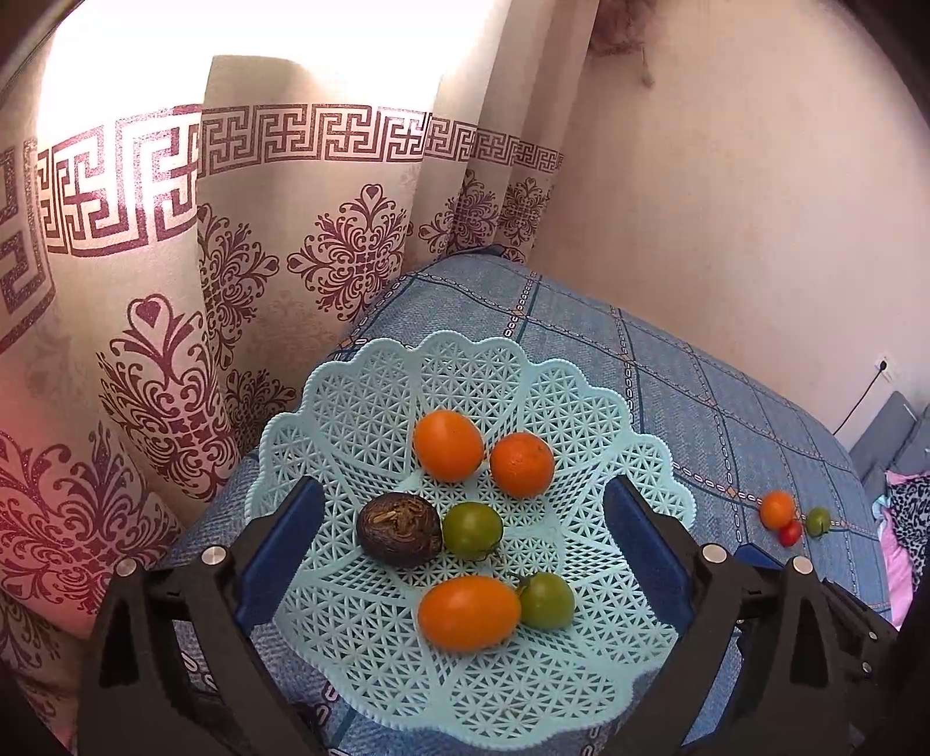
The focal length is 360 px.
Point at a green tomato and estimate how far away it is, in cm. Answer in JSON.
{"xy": [472, 530], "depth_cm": 15.5}
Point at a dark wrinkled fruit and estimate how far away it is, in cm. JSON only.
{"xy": [400, 537], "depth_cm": 14.7}
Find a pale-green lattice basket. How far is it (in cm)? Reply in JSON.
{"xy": [372, 407], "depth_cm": 19.7}
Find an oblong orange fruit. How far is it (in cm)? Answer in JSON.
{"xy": [468, 612], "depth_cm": 11.9}
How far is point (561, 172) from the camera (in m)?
0.894
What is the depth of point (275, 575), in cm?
7.2
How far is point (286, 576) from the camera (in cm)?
7.9
